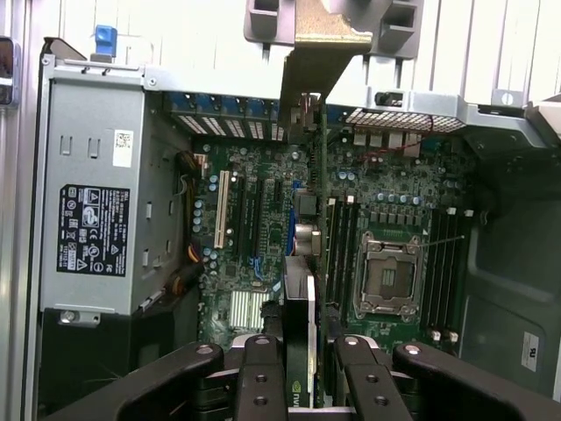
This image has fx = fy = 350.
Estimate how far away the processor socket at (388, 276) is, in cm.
40.9
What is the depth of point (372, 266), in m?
0.40
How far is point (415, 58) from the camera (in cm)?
41.1
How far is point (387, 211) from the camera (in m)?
0.40
